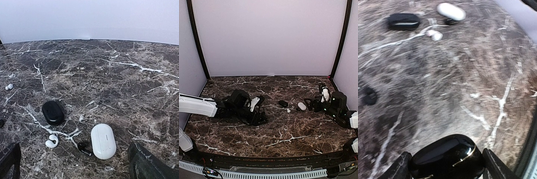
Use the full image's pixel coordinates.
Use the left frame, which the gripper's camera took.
Depth of the tiny black bud at <84, 149> from the viewer (cm)? Round it. Leave out the unit. 23
From this vantage point, how far off is the black oval glossy case at <53, 112> (cm)? Round it. Leave out the unit. 29
how much do we shift the wrist sideways to center the fingers on the tiny black bud at <84, 149>
Measure in cm. Round it. 2 to the right
Q: lateral offset of the white curled bud at <52, 142> from the end effector's fingertips. Measure in cm. Round it. 4 to the left
For the white oval plastic case at <103, 141>, what's the left/right correction for the gripper (cm)? Round it. 5 to the right
From the wrist camera, does the black oval glossy case at <53, 112> show up left or right of the gripper? left
